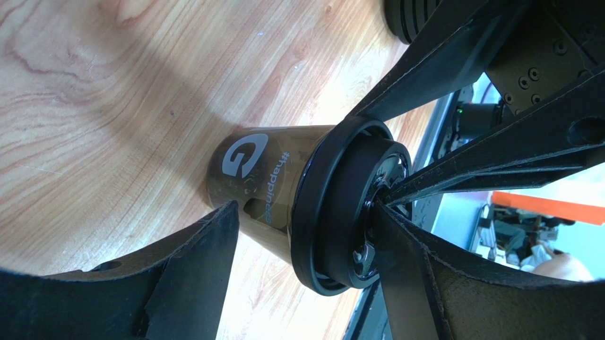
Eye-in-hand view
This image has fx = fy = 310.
The estimated distance from the surface at x=134, y=216 to the surface at x=330, y=302 is 23 cm.
The straight-line distance between the surface at x=458, y=132 and the surface at x=471, y=137 is 2 cm.
From where the picture was taken, the surface at x=297, y=106 is about 25 cm away.
Of the surface at x=458, y=132 and the surface at x=168, y=148, the one sitting further away is the surface at x=458, y=132.
From the lens, the surface at x=336, y=65 is about 28 cm away.
From the lens, the surface at x=134, y=216 is about 16 cm away.
From where the picture was taken, the surface at x=471, y=137 is about 52 cm away.
